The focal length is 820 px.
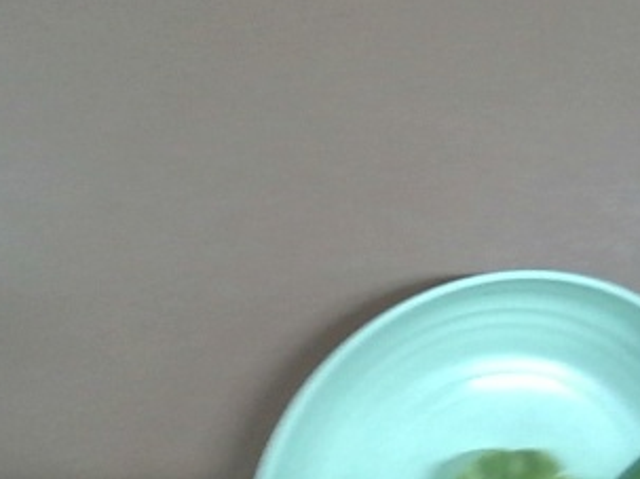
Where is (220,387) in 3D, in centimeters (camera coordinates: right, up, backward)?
(-3.5, -5.3, -29.6)

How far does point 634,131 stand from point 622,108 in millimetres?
10

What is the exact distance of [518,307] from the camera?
0.291 meters

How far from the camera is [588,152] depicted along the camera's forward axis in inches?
12.32

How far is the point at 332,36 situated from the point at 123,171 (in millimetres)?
89

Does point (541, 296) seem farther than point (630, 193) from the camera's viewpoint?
No

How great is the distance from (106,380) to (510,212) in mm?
159

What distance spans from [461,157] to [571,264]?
60 millimetres

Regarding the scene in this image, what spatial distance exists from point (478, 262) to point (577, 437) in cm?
7.8

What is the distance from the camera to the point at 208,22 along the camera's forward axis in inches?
11.92

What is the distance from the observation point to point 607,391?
0.985 ft

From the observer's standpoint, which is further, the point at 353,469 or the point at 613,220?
the point at 613,220

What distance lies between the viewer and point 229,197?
300 mm

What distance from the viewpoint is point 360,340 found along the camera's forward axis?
27.2cm

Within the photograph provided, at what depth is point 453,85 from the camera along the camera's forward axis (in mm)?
309

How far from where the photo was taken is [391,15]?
1.013 feet

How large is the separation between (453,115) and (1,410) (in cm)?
19.1

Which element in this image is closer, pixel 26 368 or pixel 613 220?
pixel 26 368

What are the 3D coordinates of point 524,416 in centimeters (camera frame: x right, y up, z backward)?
(7.7, -6.7, -29.8)

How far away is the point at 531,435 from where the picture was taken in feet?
0.977

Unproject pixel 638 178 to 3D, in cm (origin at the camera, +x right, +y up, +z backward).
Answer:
(12.6, 2.4, -31.4)
